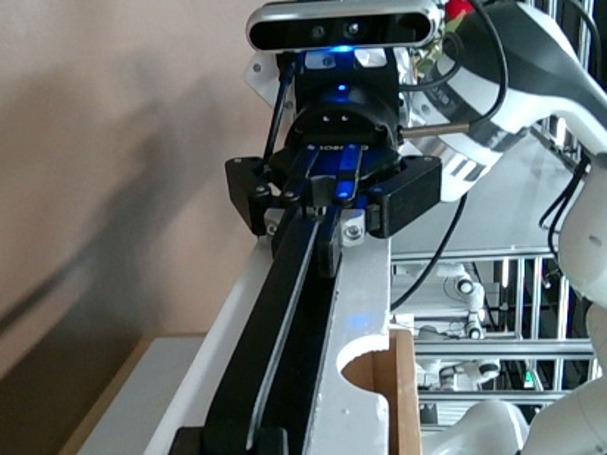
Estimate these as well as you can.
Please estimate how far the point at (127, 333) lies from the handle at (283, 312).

About 26.0 centimetres

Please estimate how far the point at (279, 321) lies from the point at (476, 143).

About 34.6 centimetres

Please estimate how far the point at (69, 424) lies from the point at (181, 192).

About 26.0 centimetres

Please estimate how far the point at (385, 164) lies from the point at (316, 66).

About 7.6 centimetres

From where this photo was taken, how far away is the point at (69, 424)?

About 33.5 centimetres

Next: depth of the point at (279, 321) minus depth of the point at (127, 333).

About -22.7 centimetres

